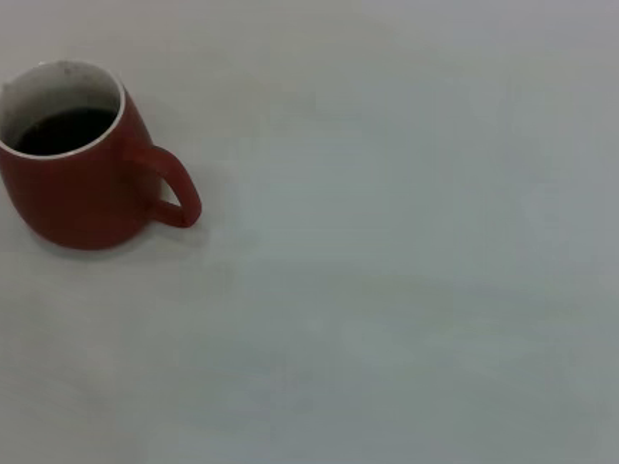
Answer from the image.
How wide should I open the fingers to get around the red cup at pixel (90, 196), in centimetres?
9.1 cm

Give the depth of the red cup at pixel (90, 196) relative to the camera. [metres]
0.519 m

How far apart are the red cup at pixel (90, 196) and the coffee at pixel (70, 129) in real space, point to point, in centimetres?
6.2 cm

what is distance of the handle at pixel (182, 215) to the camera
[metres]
0.553 m

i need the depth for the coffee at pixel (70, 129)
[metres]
0.552 m

